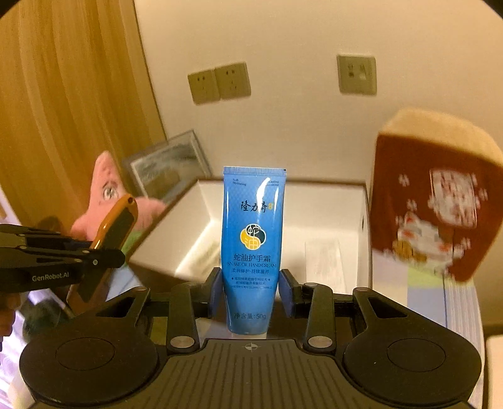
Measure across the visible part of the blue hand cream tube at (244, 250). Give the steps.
Actual span ~ 3.5 cm
Opposite edges: (221, 250), (280, 251)
Apparent span = sqrt((280 - 221)**2 + (251 - 250)**2) = 59 px
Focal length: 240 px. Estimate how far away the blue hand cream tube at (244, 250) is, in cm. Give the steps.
Distance from the camera = focal length * actual span / apparent span = 240 * 3.5 / 59 = 14.2 cm
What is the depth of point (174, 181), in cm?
62.2
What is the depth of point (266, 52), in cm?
44.0
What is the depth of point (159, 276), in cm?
29.4
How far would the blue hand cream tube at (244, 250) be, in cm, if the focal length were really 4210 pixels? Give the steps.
Distance from the camera = focal length * actual span / apparent span = 4210 * 3.5 / 59 = 249.7 cm
